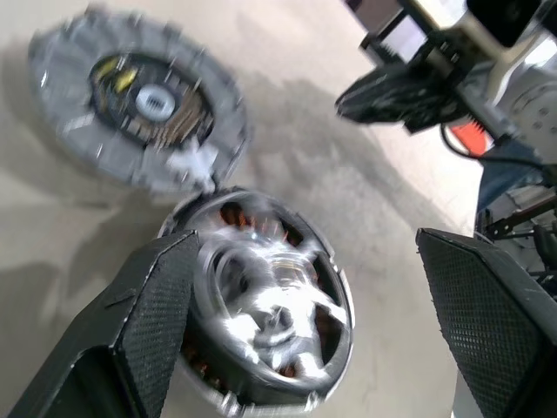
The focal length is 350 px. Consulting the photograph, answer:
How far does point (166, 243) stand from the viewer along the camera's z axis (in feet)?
0.283

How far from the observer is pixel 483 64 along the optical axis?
196mm

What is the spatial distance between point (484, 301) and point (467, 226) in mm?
342

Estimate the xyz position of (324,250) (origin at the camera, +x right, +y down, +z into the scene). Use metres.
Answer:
(0.021, 0.019, 0.165)

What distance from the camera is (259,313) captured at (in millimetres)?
124

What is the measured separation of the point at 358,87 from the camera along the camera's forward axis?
0.190 m

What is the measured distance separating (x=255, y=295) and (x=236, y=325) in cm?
1.4

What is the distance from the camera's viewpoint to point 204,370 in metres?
0.108

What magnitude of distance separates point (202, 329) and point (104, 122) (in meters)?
0.085

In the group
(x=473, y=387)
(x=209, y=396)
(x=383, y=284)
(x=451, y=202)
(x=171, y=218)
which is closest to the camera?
(x=473, y=387)

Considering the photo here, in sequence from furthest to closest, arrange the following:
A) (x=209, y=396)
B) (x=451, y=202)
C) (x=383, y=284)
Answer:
(x=451, y=202) > (x=383, y=284) > (x=209, y=396)

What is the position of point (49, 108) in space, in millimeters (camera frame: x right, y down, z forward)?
(-79, -35, 117)

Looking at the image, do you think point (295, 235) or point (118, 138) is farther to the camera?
point (295, 235)

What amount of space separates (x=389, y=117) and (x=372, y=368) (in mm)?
141

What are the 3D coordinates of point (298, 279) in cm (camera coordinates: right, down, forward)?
(0.8, 2.8, 14.5)

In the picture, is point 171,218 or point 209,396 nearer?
point 209,396

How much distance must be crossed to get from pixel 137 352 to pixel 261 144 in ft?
0.561

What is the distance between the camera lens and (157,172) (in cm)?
13.2

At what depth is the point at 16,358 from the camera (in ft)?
0.317

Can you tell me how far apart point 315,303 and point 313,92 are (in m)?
0.210

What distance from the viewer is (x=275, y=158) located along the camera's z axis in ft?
0.724

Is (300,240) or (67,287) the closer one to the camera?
(67,287)

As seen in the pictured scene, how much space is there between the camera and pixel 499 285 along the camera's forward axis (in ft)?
0.218
